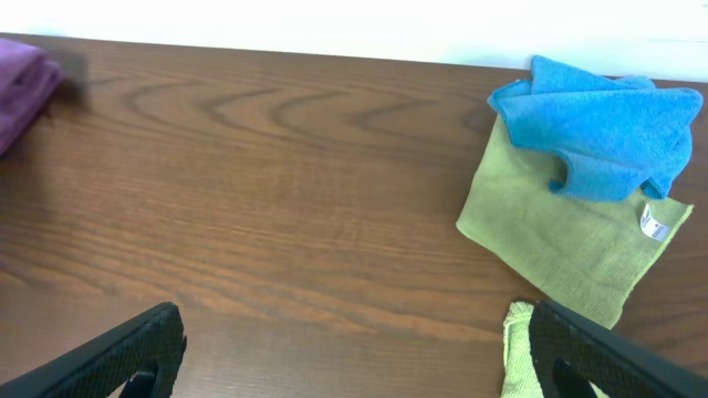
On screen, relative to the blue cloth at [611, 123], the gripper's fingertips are lower.
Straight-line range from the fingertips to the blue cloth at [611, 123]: 423 mm.
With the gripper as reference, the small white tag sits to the right.
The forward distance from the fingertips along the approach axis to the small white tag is 254 mm.
